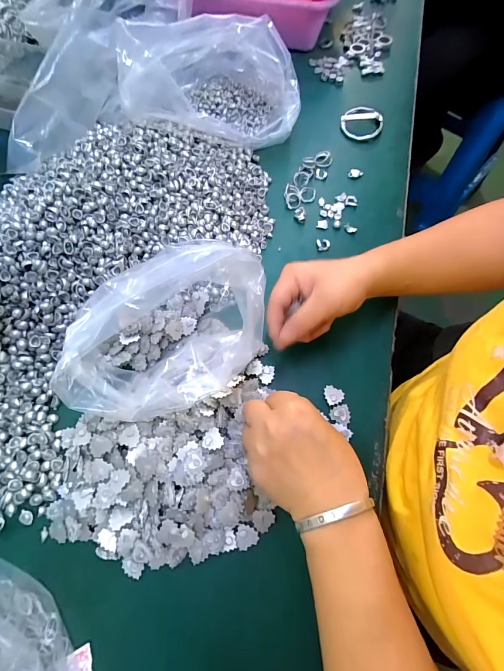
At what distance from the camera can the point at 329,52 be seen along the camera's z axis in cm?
51.7

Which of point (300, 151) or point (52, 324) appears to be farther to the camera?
point (300, 151)

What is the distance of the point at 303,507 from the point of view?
24.1cm

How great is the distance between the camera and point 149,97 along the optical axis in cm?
40.6

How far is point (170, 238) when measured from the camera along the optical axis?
0.376 m

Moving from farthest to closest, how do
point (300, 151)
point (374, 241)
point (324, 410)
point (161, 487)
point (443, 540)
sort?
point (300, 151) > point (374, 241) > point (324, 410) > point (161, 487) > point (443, 540)

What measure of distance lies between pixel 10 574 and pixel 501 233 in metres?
0.538

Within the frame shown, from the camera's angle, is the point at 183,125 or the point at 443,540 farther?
the point at 183,125

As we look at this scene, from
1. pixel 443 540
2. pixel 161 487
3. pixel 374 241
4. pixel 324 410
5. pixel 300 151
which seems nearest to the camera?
pixel 443 540

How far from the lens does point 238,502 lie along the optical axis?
0.990 ft

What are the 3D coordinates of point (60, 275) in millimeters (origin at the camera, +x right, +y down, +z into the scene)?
(-204, -65, 345)

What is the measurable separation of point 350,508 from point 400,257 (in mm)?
222

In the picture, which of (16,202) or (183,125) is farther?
(183,125)

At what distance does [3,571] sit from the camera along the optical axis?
11.70 inches

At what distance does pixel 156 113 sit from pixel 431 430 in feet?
1.535

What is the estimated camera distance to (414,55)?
19.65 inches

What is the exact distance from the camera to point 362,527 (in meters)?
0.229

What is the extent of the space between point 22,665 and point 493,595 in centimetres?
32.3

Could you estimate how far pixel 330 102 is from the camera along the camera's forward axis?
0.487 meters

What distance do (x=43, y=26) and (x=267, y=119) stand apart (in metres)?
0.340

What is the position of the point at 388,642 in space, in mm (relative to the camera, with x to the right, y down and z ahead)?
(78, 174, 205)

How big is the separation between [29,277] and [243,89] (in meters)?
0.409

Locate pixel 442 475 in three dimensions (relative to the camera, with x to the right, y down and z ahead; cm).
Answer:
(13.0, 9.5, 23.9)
